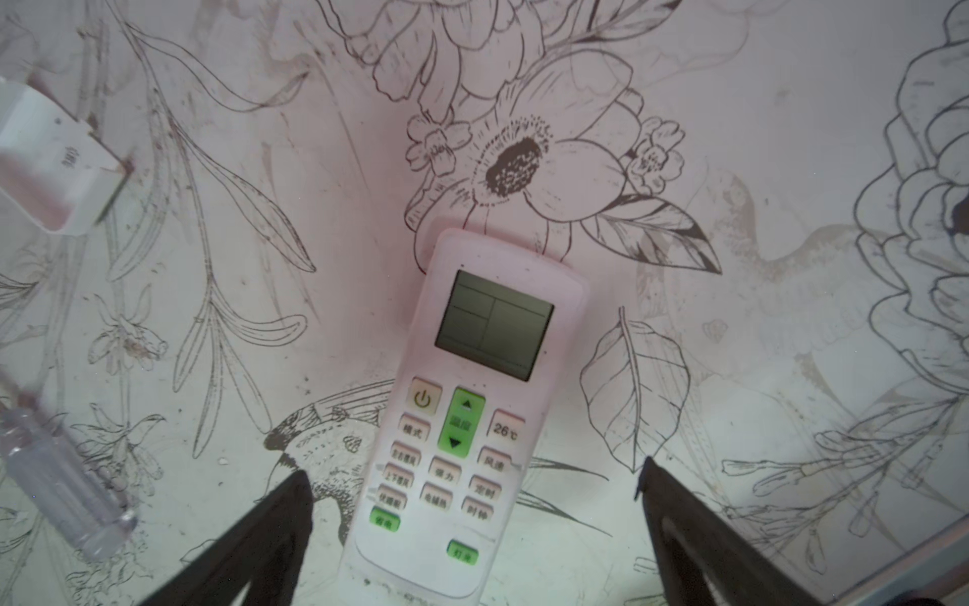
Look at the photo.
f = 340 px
After a 7 centimetres push forward along its pointing axis, is the end effector still shy of the face-up remote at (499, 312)?
Options: No | Yes
-> No
Gripper-to-face-up remote alignment offset, please.
Options: 1.0 centimetres right / 3.0 centimetres down | 1.0 centimetres right / 3.0 centimetres up
-> 1.0 centimetres right / 3.0 centimetres up
